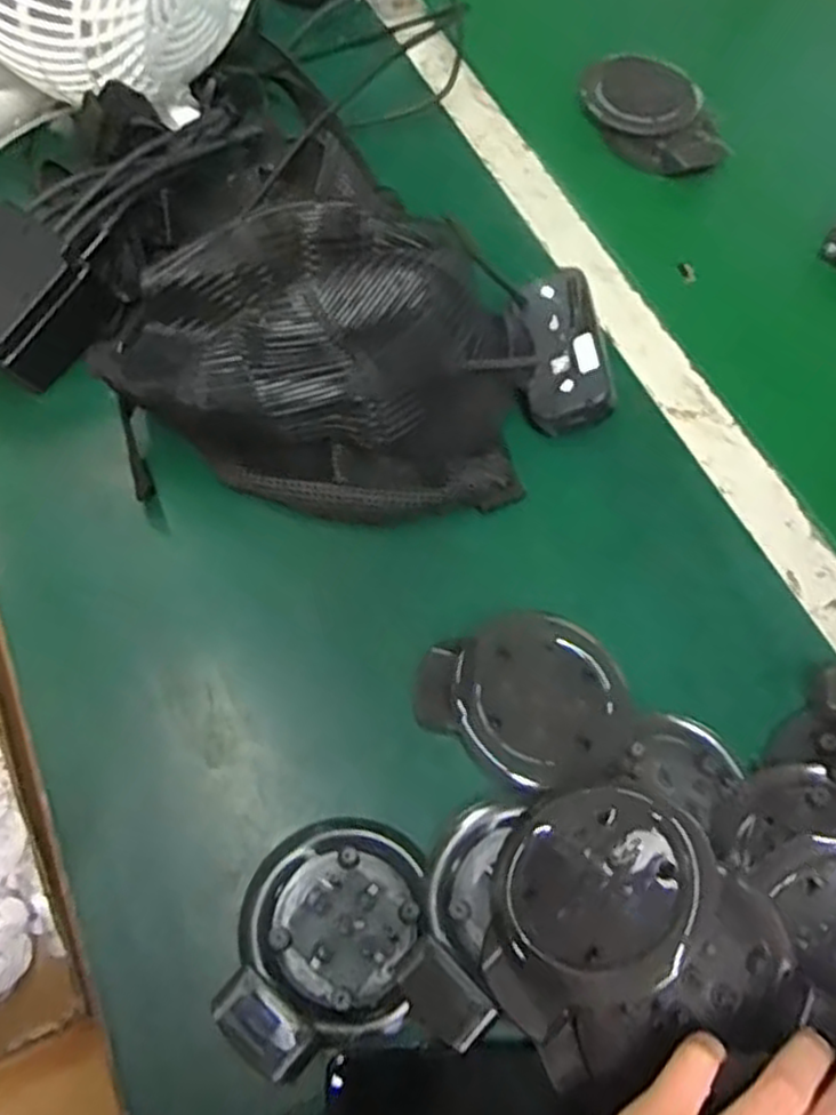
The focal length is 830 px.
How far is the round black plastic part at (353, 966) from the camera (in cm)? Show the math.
Endpoints: (210, 1011), (498, 1013)
Real size ≈ 12.4 cm
Size in the image = √((498 - 210)² + (1013 - 1011)²) = 288 px
Distance from the camera = focal length × real size / size in the image = 830 × 12.4 / 288 = 35.7 cm
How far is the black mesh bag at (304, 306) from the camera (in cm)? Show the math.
Endpoints: (194, 238), (504, 506)
Real size ≈ 23.2 cm
Size in the image = √((504 - 194)² + (506 - 238)²) = 410 px
Distance from the camera = focal length × real size / size in the image = 830 × 23.2 / 410 = 47.0 cm
